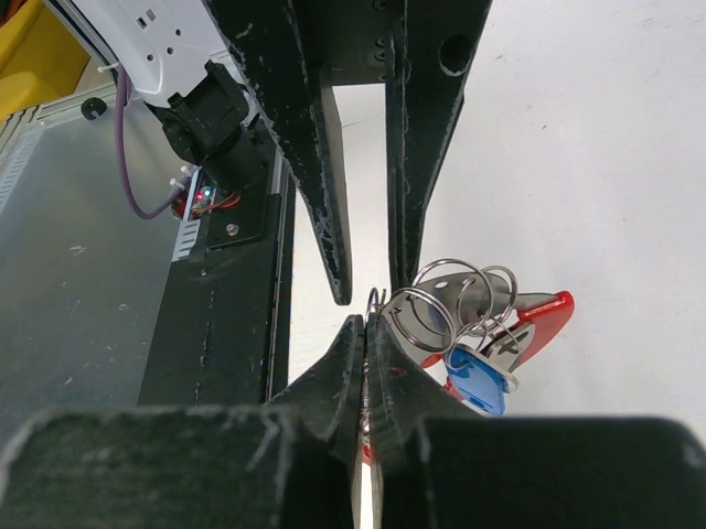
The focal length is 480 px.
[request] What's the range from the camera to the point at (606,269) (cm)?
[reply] Approx. 37.5 cm
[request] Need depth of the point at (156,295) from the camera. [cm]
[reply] Approx. 52.4 cm
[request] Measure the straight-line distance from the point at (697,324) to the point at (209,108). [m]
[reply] Approx. 0.480 m
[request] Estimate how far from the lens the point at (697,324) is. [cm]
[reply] Approx. 33.1 cm
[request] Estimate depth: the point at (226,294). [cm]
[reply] Approx. 49.0 cm
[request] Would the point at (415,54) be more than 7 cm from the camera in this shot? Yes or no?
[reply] Yes
